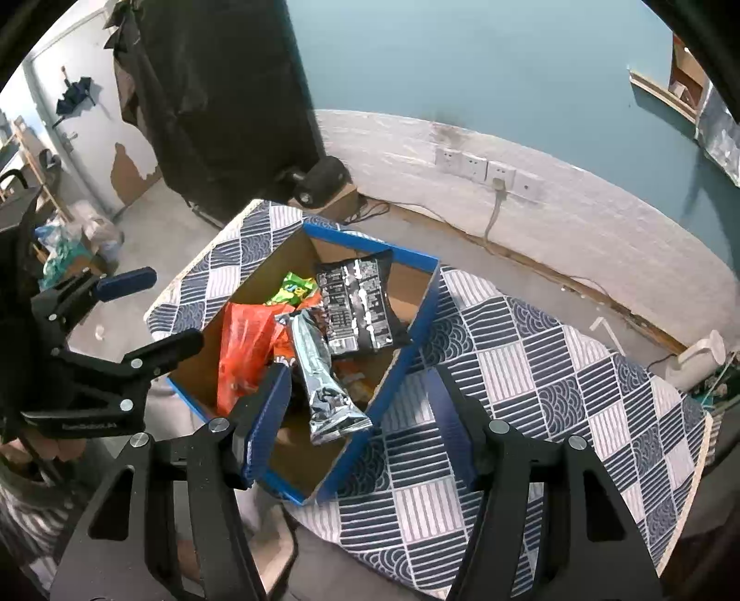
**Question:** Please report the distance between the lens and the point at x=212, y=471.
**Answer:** 60 millimetres

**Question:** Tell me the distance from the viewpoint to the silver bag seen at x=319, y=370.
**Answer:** 230 millimetres

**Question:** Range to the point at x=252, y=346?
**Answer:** 301 millimetres

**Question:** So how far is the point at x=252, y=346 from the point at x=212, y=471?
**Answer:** 254 millimetres

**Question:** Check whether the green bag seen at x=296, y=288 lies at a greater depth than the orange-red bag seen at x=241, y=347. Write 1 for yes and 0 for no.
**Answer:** 1

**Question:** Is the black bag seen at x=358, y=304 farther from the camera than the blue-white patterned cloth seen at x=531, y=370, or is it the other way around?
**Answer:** the blue-white patterned cloth

